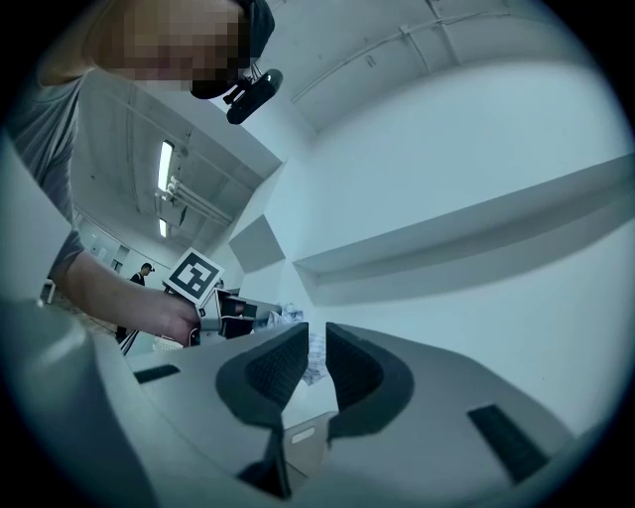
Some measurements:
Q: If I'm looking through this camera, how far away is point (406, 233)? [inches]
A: approx. 14.6 inches
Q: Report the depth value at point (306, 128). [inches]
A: approx. 49.2 inches
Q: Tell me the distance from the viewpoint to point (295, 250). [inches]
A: approx. 24.4 inches
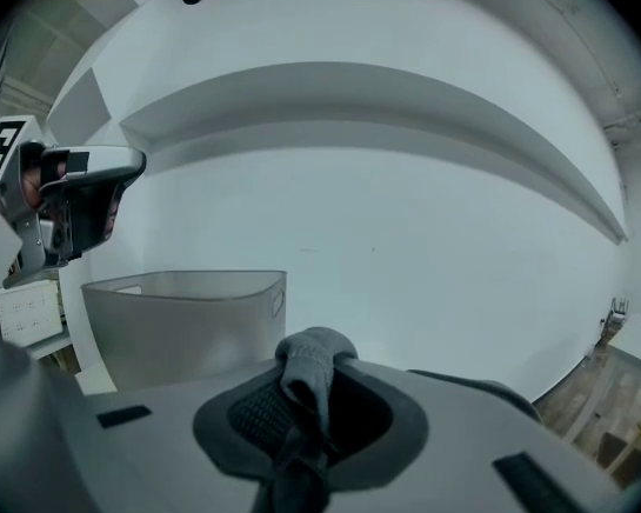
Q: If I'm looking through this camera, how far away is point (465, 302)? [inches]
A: approx. 18.6 inches
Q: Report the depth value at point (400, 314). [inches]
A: approx. 18.5 inches
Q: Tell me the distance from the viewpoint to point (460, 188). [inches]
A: approx. 18.3 inches
